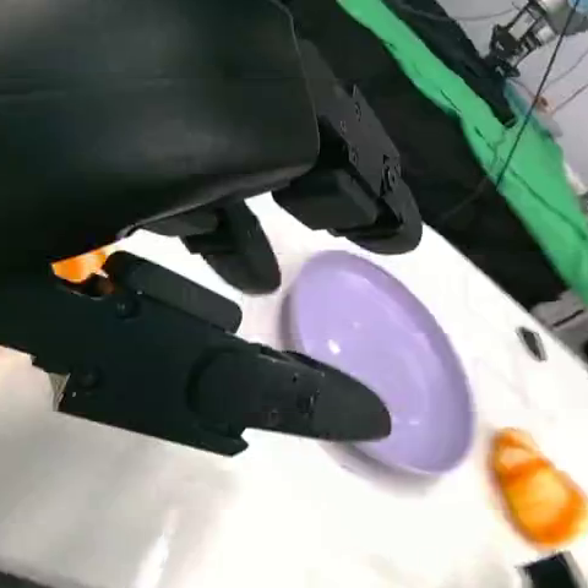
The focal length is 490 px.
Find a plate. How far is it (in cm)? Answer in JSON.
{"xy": [379, 355], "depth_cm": 41.6}
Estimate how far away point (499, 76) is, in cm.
121.1
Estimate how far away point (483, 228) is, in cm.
86.8
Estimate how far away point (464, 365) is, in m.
0.52
